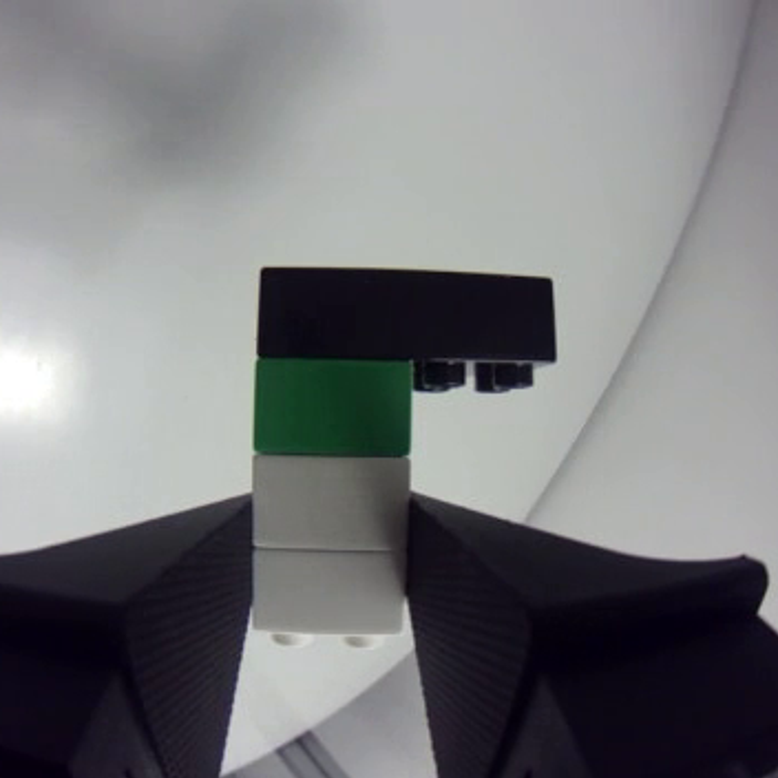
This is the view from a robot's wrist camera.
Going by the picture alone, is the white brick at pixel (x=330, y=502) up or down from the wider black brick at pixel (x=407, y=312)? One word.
down
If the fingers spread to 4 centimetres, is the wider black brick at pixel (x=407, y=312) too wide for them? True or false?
false
